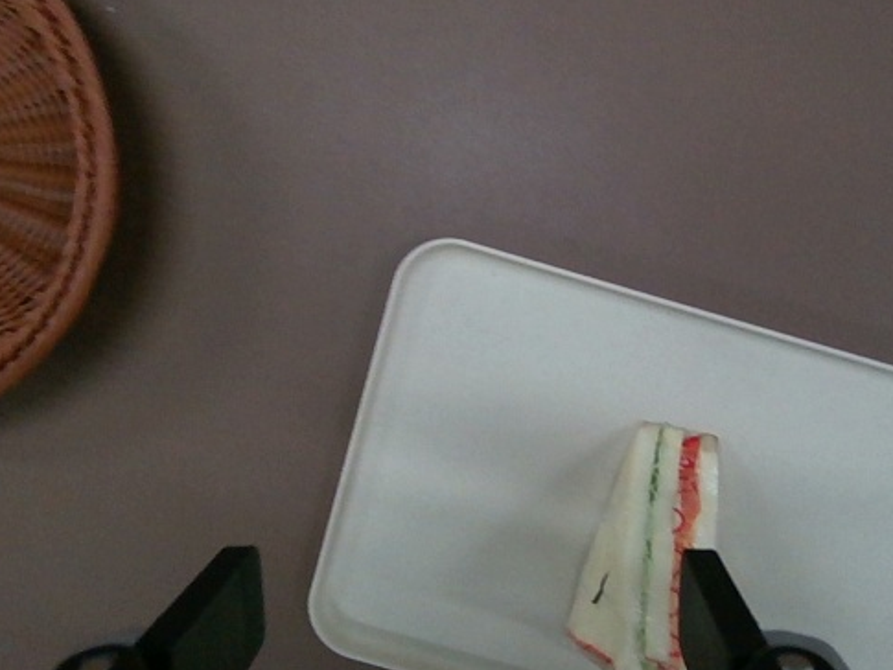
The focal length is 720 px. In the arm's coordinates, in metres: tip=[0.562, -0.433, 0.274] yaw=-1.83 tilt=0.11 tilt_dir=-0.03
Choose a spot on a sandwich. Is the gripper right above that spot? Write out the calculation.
Sandwich: pixel (650, 545)
Going straight down, the gripper lands at: (518, 390)
Gap right in the picture ≈ 0.073 m
Gap up in the picture ≈ -0.079 m
Picture right, in the arm's axes = (cos(yaw), sin(yaw)) = (cos(-1.83), sin(-1.83)) = (-0.256, -0.967)
Picture up, in the arm's axes = (-sin(yaw), cos(yaw)) = (0.967, -0.256)
Move = gap right × picture right + gap up × picture up = 0.073 × (-0.256, -0.967) + (-0.079) × (0.967, -0.256) = (-0.095, -0.050) m
Target = tip + move = (0.562, -0.433) + (-0.095, -0.050) = (0.467, -0.483) m
Length of the move = √((-0.095)² + (-0.050)²) = 0.107 m
Lined up (within 0.02 m)? 0.107 ≥ 0.02, so no
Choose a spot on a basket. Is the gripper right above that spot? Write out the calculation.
Basket: pixel (0, 173)
Going straight down, the gripper lands at: (518, 390)
Gap right in the picture ≈ -0.298 m
Gap up in the picture ≈ 0.131 m
Picture right, in the arm's axes = (cos(yaw), sin(yaw)) = (cos(-1.83), sin(-1.83)) = (-0.256, -0.967)
Picture up, in the arm's axes = (-sin(yaw), cos(yaw)) = (0.967, -0.256)
Move = gap right × picture right + gap up × picture up = -0.298 × (-0.256, -0.967) + 0.131 × (0.967, -0.256) = (0.203, 0.255) m
Target = tip + move = (0.562, -0.433) + (0.203, 0.255) = (0.765, -0.178) m
Length of the move = √(0.203² + 0.255²) = 0.326 m
Lined up (within 0.02 m)? 0.326 ≥ 0.02, so no
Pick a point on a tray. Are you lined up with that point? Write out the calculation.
Tray: pixel (487, 415)
Going straight down, the gripper lands at: (518, 390)
Gap right in the picture ≈ -0.019 m
Gap up in the picture ≈ -0.014 m
Picture right, in the arm's axes = (cos(yaw), sin(yaw)) = (cos(-1.83), sin(-1.83)) = (-0.256, -0.967)
Picture up, in the arm's axes = (-sin(yaw), cos(yaw)) = (0.967, -0.256)
Move = gap right × picture right + gap up × picture up = -0.019 × (-0.256, -0.967) + (-0.014) × (0.967, -0.256) = (-0.009, 0.022) m
Target = tip + move = (0.562, -0.433) + (-0.009, 0.022) = (0.553, -0.411) m
Length of the move = √((-0.009)² + 0.022²) = 0.024 m
Lined up (within 0.02 m)? 0.024 ≥ 0.02, so no
